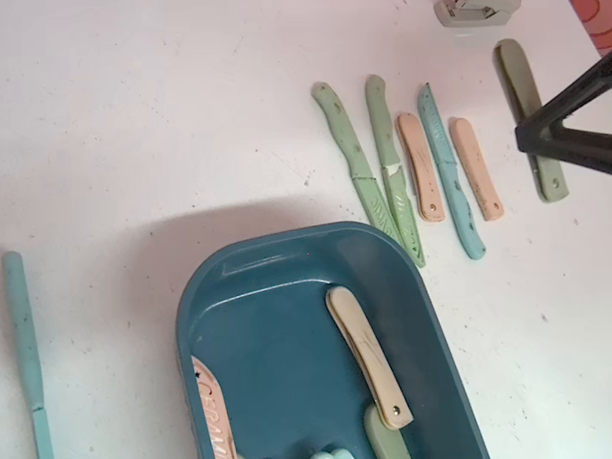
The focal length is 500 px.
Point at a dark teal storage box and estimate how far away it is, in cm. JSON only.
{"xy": [252, 318], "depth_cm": 33.2}
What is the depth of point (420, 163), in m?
0.438
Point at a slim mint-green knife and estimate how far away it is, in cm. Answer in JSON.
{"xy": [322, 93], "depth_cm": 42.9}
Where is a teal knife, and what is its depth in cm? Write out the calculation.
Position in the image: (442, 149)
Edge pixels: (422, 89), (476, 259)
Size in pixels = √((476 − 422)² + (259 − 89)²) = 178 px
True size ≈ 16.1 cm
Depth = focal length × true size ÷ size in pixels = 500 × 16.1 ÷ 178 = 45.2 cm
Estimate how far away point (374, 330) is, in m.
0.359
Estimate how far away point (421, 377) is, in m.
0.329
